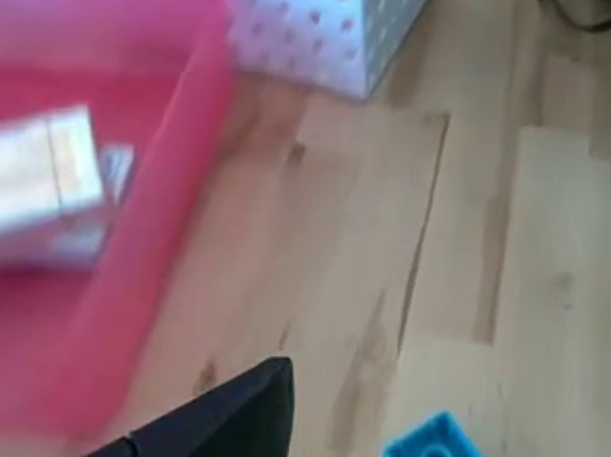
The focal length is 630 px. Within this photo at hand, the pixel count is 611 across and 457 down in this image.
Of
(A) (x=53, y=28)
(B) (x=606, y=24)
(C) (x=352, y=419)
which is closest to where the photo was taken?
(C) (x=352, y=419)

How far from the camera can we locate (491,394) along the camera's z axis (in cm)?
27.4

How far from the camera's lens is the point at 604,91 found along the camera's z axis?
1.267ft

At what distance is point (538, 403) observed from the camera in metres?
0.267

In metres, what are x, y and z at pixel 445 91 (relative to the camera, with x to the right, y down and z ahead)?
(0.090, -0.088, 0.400)

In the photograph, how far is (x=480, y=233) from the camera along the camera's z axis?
32.9 centimetres

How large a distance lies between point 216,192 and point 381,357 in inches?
5.40

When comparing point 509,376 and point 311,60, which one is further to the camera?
point 311,60

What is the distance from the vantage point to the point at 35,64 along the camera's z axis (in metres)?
0.448

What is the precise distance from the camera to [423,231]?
0.335 m

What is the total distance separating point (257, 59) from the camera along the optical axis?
0.416 meters

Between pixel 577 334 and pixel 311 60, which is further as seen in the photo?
pixel 311 60

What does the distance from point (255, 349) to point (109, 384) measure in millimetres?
63

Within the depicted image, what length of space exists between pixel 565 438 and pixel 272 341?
0.143m

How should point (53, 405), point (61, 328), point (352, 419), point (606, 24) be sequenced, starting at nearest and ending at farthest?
point (53, 405) → point (352, 419) → point (61, 328) → point (606, 24)

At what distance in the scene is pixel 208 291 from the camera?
0.327 meters

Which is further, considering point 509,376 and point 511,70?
point 511,70

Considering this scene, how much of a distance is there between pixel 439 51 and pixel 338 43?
88 mm

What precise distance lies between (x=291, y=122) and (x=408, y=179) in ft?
0.273

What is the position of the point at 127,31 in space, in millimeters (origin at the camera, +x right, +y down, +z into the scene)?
(-104, -118, 416)

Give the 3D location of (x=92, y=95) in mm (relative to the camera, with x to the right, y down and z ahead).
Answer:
(-128, -81, 427)

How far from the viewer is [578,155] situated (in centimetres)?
35.6

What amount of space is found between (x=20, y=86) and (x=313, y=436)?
0.982 feet
